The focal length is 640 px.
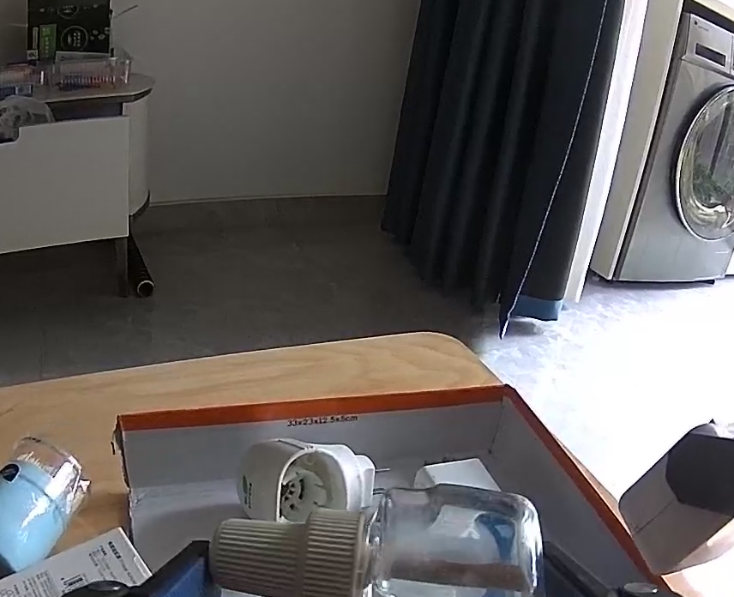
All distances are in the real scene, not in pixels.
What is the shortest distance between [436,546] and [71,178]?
1.118m

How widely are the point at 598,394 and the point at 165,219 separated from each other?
1150mm

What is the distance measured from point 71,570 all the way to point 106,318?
1081 mm

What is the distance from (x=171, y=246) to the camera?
1.573 metres

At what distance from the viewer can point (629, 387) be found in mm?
1292

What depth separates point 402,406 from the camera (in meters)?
0.360

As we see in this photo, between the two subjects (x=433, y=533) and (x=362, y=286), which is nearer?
(x=433, y=533)

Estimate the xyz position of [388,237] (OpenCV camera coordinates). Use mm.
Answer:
(58, -172, 1785)

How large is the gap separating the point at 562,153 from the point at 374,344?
2.731ft

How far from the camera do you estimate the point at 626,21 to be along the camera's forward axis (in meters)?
1.191

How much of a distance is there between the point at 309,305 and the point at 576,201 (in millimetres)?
612

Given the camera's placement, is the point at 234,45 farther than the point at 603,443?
Yes

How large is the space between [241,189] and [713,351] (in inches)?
52.59

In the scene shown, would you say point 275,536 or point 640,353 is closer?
point 275,536

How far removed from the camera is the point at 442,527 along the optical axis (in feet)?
0.401

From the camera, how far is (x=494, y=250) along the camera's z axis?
138.0cm

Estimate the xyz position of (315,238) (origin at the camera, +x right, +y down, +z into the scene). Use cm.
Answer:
(-13.8, -16.4, 171.4)

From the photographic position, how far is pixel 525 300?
1.387m

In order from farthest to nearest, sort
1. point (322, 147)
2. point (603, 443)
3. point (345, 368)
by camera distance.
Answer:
point (322, 147) > point (603, 443) > point (345, 368)

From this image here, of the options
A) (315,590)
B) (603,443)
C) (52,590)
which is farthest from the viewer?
(603,443)

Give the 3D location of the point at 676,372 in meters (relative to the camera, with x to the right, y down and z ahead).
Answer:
(0.732, 0.155, 1.388)

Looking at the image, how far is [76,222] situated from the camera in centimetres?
109.7

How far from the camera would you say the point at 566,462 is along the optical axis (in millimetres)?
327
